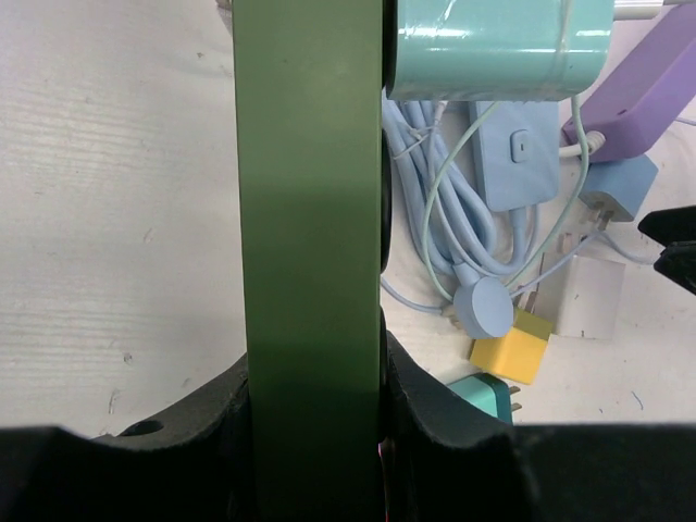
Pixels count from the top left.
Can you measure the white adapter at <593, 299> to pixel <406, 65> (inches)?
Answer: 10.5 in
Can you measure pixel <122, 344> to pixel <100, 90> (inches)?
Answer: 4.7 in
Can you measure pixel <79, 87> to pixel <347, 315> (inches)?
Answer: 7.2 in
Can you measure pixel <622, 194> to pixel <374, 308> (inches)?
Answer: 11.0 in
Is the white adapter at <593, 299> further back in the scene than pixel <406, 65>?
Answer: Yes
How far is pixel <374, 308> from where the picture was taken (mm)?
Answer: 87 mm
